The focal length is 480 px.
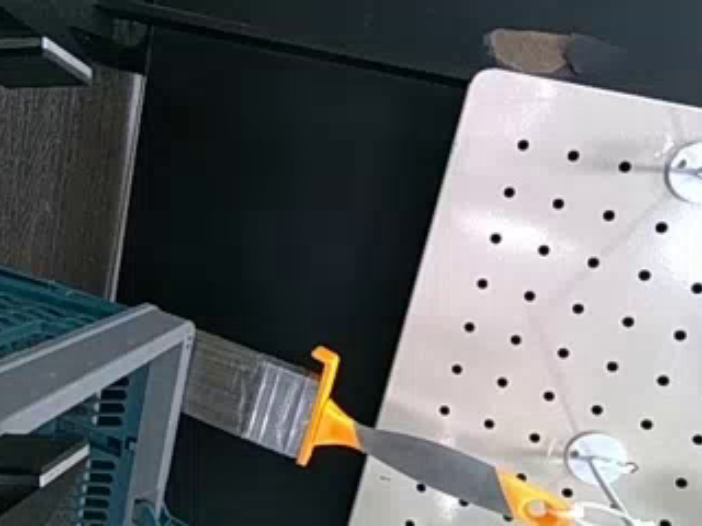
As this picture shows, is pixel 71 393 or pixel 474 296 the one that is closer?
pixel 71 393

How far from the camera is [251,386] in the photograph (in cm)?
35.1

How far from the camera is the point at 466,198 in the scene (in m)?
0.375

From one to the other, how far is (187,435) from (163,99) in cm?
35.9

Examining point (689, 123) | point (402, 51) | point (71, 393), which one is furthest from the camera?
point (402, 51)

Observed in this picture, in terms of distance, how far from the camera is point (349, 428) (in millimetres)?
349

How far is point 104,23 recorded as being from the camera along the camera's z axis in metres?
0.407

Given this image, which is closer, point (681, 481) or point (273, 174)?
point (681, 481)

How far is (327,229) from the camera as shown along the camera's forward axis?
0.469m

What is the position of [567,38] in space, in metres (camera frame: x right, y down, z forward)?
(0.183, -0.191, 0.412)

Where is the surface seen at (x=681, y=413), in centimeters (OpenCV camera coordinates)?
(24.3, 11.1, 36.4)

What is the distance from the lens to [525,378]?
38.1cm

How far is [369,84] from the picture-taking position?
1.462 feet

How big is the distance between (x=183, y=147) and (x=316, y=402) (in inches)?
12.01

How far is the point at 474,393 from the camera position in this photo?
38.8cm

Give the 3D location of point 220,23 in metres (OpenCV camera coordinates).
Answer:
(-0.109, -0.200, 0.386)

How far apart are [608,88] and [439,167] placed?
152 millimetres

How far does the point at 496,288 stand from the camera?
1.241 ft

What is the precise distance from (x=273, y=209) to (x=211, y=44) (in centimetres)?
17.8

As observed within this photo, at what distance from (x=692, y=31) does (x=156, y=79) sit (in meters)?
0.487

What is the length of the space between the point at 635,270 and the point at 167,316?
0.337m

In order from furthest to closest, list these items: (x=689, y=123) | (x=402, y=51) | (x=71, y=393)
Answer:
1. (x=402, y=51)
2. (x=689, y=123)
3. (x=71, y=393)

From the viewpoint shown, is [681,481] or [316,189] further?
[316,189]
